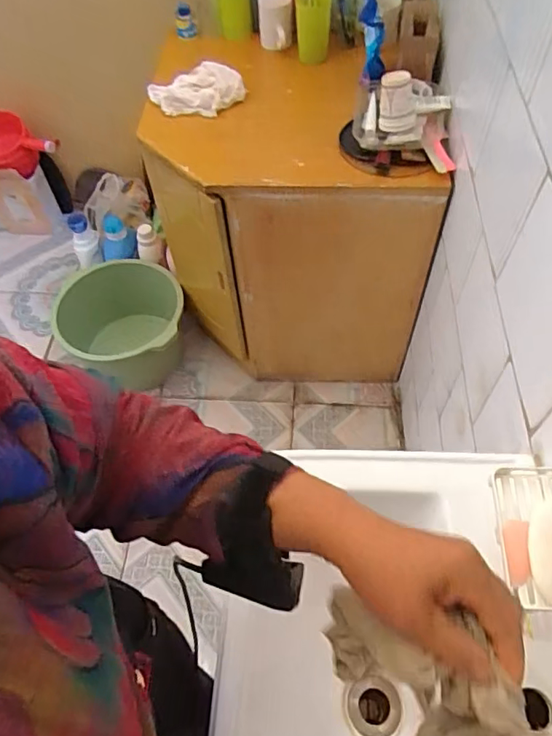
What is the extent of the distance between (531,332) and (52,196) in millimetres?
1707

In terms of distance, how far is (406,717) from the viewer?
1.941ft

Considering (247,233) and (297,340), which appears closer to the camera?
(247,233)

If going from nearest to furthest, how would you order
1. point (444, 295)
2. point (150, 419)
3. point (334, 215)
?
point (150, 419) → point (334, 215) → point (444, 295)

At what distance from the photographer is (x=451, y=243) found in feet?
3.70

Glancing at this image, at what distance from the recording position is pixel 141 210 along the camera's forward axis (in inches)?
74.73

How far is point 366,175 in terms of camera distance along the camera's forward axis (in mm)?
1071

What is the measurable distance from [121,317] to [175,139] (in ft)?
2.40

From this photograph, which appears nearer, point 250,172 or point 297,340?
point 250,172

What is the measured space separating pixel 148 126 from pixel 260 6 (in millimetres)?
468

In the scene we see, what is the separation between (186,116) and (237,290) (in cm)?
41.3

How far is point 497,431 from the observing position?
776 mm

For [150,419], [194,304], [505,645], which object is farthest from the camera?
[194,304]

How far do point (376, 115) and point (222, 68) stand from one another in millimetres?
402

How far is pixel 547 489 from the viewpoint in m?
0.53

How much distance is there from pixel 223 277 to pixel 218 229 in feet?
0.48

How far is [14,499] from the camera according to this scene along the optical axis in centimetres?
23.6

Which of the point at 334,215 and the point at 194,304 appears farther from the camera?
the point at 194,304

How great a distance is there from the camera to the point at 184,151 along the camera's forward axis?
4.056ft

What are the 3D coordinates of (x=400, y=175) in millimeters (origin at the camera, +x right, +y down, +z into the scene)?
(245, -378, 1059)

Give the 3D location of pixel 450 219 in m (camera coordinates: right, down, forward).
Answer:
(0.350, -0.298, 1.081)

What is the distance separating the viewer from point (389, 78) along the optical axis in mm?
1046

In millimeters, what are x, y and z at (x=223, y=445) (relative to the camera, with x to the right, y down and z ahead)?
(-36, 54, 376)
